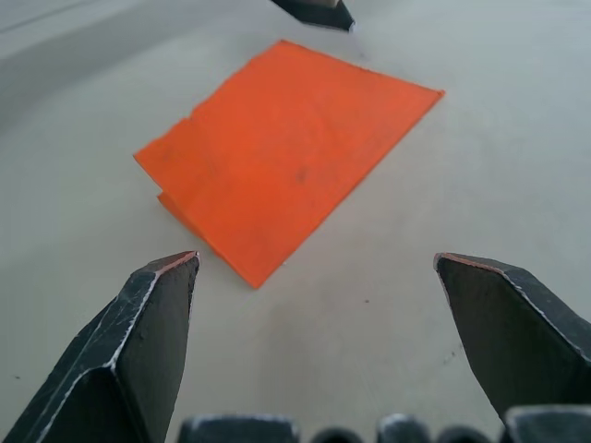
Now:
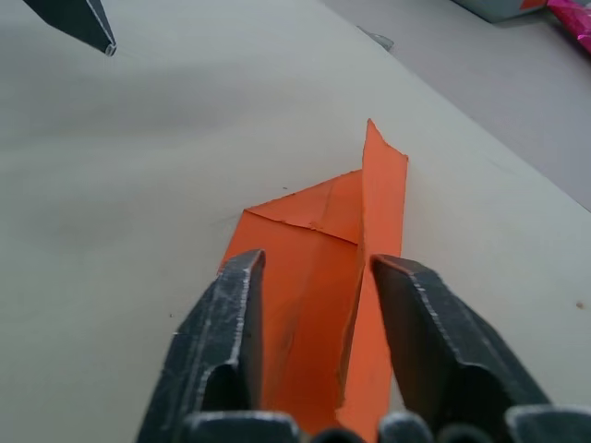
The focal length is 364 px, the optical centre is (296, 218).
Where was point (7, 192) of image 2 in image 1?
[180, 95]
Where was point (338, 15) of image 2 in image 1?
out of view
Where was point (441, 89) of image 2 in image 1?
out of view
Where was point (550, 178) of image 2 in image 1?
out of view
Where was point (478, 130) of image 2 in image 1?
out of view
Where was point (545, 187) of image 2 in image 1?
out of view
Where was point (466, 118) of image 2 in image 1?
out of view
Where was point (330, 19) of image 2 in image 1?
out of view
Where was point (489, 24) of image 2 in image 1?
out of view
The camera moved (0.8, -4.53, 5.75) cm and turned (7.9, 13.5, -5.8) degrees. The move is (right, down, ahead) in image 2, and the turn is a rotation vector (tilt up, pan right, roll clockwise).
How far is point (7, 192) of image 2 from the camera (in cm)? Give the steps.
Match in image 1: (180, 95)
Lens distortion: small
With the camera's turn undone = (180, 95) rotated by (-7.9, -13.5, 5.8) degrees = (95, 123)
Disparity in x = 95 - 7 = 88 px
Pixels from centre = 95 - 296 = -201 px
Depth = (focal length * move right - pixels from centre * move ahead) / disparity = (364 * 0.8 - (-201) * 5.75) / 88 = (291.2 - (-1155.75)) / 88 = 1446.95 / 88 = 16.4 cm
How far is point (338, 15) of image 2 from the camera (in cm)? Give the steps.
Match in image 1: out of view, so can't triangulate
Depth by eye ~ 33.5 cm
